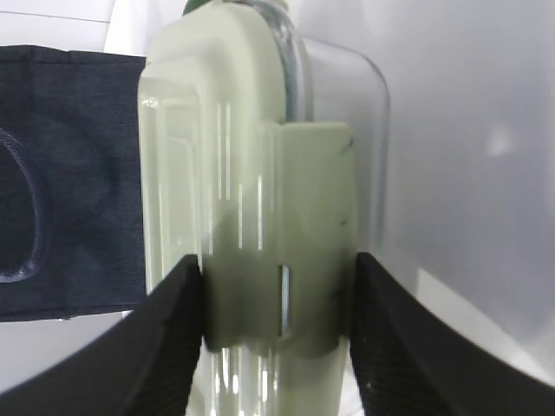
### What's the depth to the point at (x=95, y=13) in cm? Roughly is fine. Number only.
74

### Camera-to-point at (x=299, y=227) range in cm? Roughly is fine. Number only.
10

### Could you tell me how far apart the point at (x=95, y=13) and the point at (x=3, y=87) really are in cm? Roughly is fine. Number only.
45

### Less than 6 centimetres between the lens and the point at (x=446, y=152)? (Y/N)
N.

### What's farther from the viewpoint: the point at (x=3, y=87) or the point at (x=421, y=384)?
point at (x=3, y=87)

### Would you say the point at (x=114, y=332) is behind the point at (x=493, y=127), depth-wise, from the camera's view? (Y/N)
N.

